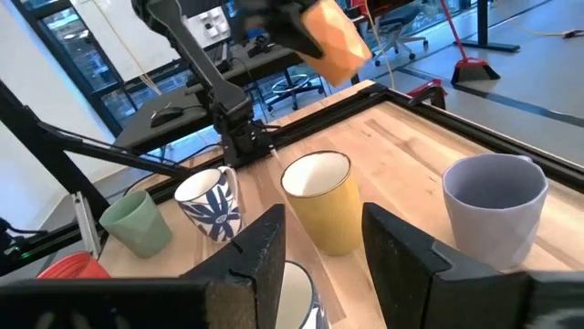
Query: Suppose the yellow-sided mug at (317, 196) got nudged directly away from the handle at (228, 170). Would it move to the right or left in the image?
1) left
2) right
Result: 2) right
Query: If a robot misplaced the handle onto the yellow-sided mug's location, which direction in the image fixes it, right or left?
1) right
2) left
Result: 2) left
